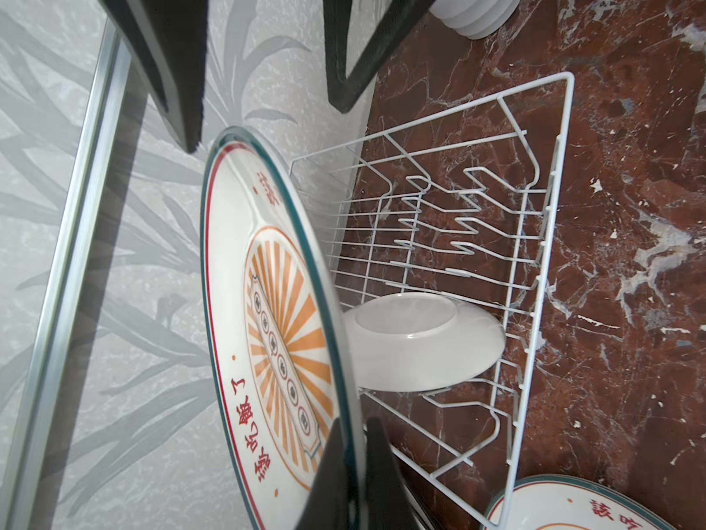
Operator: The spot at (290, 384) is how far from the camera? A rough figure will do.
Robot: roughly 16 cm
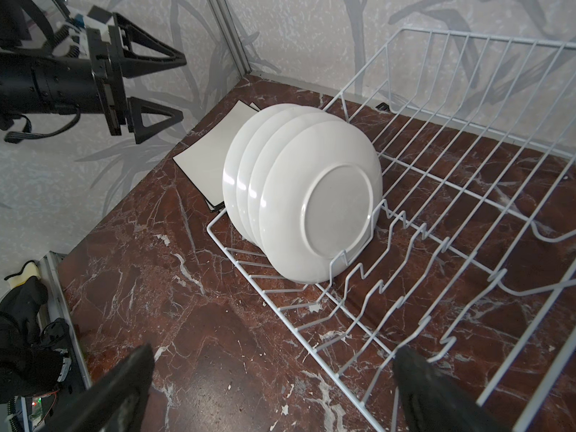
Operator: The spot at (85, 355) is how far from the camera? A rough figure will do.
Robot: roughly 42 cm
